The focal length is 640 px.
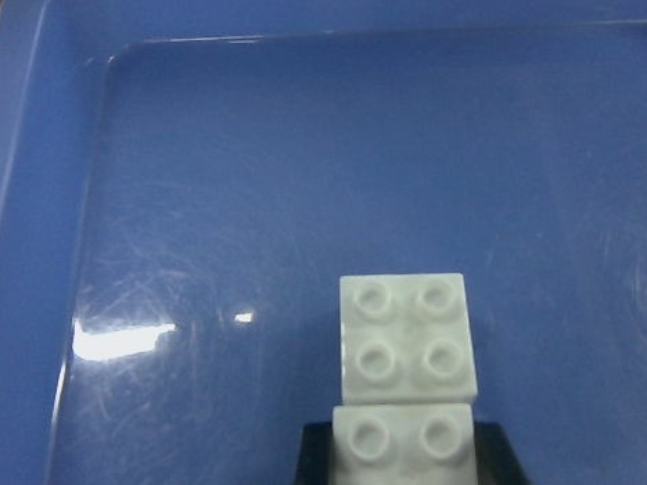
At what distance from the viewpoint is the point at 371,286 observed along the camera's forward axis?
16.1 cm

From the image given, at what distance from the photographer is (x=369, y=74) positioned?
226mm

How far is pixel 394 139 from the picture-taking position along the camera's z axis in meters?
0.212

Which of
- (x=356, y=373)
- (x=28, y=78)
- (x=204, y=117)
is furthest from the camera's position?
(x=204, y=117)

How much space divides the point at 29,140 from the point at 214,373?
0.083m

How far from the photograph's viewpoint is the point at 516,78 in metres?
0.223

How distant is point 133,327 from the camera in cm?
18.2

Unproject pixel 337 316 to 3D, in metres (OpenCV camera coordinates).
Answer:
(0.004, 0.021, 0.181)

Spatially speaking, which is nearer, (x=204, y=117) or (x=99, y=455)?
(x=99, y=455)

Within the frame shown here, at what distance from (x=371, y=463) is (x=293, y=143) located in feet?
0.360

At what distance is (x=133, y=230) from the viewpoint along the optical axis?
197mm

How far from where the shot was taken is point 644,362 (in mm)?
171

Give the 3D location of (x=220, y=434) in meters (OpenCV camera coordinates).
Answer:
(-0.026, 0.049, 0.167)

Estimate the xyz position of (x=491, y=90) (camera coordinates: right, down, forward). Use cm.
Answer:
(5.9, -5.3, 22.1)

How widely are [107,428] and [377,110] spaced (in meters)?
0.129

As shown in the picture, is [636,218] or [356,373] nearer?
[356,373]

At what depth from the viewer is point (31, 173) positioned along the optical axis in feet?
0.598

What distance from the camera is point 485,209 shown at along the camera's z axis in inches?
7.75

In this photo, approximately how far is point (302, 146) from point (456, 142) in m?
0.051

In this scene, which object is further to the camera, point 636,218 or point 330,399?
point 636,218

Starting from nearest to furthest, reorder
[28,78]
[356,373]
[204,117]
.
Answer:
1. [356,373]
2. [28,78]
3. [204,117]

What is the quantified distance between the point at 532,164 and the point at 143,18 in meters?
0.144

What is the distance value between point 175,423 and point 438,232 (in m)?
0.092
